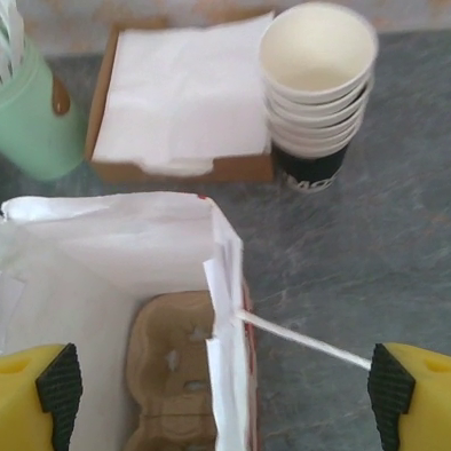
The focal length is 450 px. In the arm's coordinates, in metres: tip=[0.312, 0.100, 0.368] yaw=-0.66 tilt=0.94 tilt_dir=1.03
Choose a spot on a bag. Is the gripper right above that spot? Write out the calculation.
Bag: at (120, 219)
Where the gripper would land: (290, 411)
Gap right in the image ~ -0.078 m
Gap up in the image ~ 0.093 m
Image right, in the arm's axes = (cos(yaw), sin(yaw)) = (cos(-0.66), sin(-0.66)) = (0.790, -0.613)
Image up, in the arm's axes = (-sin(yaw), cos(yaw)) = (0.613, 0.790)
Move = gap right * image right + gap up * image up = -0.078 * (0.790, -0.613) + 0.093 * (0.613, 0.790) = (-0.005, 0.121) m
Goal = tip + move = (0.312, 0.100) + (-0.005, 0.121) = (0.307, 0.221) m
Distance to move = sqrt((-0.005)**2 + 0.121**2) = 0.121 m
Lined up (within 0.02 m)? 0.121 >= 0.02, so no
